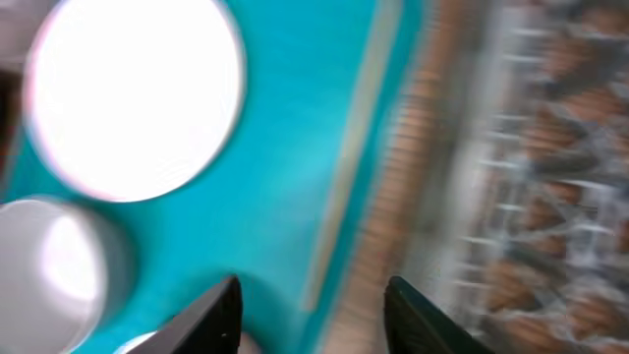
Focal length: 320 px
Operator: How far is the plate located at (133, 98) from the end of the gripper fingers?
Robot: 252mm.
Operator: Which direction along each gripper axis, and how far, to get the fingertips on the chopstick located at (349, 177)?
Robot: 27mm right, 28mm down and 143mm forward.
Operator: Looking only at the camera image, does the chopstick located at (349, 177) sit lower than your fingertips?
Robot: No.
